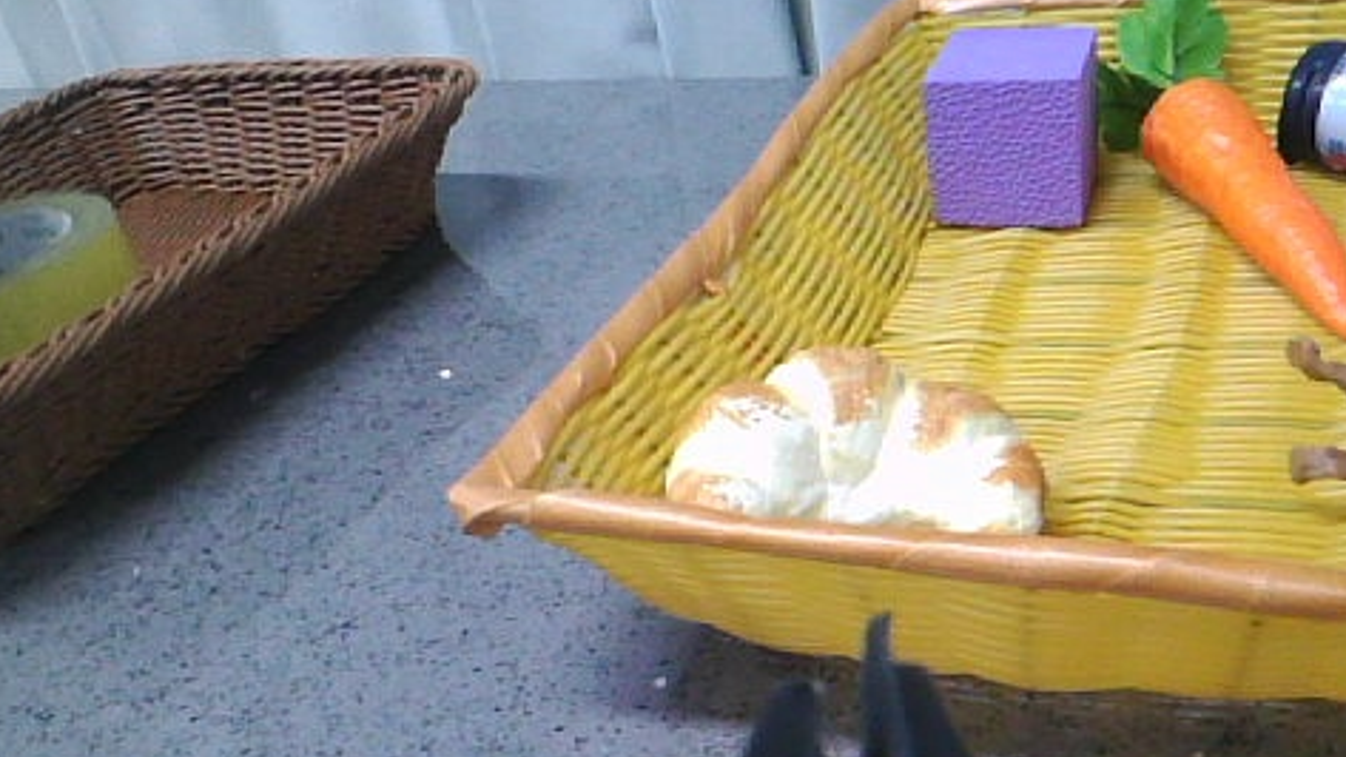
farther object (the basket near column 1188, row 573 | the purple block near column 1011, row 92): The purple block
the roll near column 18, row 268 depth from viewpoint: 49.5cm
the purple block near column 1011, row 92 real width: 6.1cm
